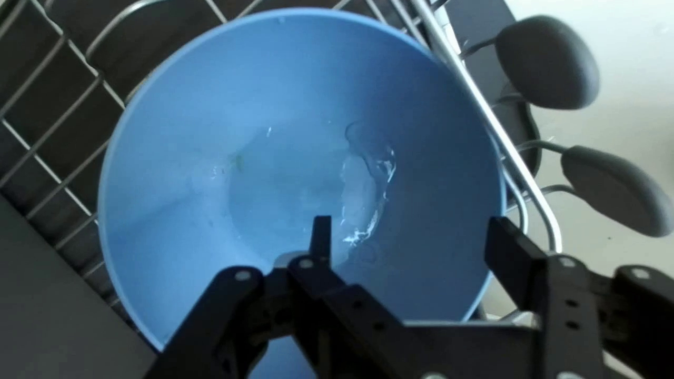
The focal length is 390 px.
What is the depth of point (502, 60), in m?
0.170
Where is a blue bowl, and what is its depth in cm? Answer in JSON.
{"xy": [303, 119], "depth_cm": 21.1}
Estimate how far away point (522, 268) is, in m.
0.134
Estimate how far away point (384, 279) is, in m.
0.218
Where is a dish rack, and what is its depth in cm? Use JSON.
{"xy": [55, 192], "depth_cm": 28.5}
